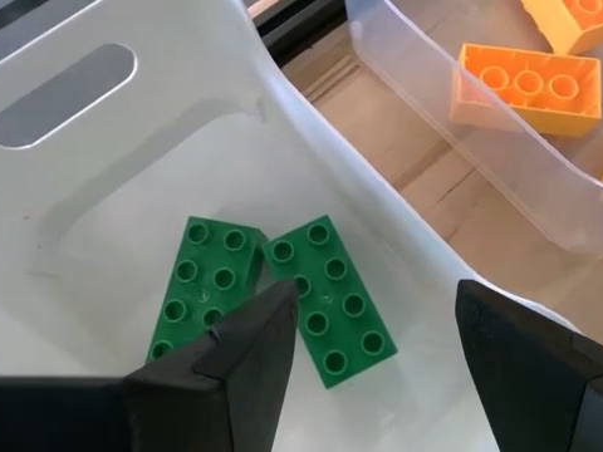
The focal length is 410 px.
Q: If a vertical line is drawn on the image halfway between the green block at (342, 328) and the orange block at (547, 83), is the green block at (342, 328) to its left or right?
A: Left.
Q: If the arm on the image's right takes whichever of the two is further right, which does it take, the orange block at (547, 83) or the green block at (342, 328)?
A: The orange block.
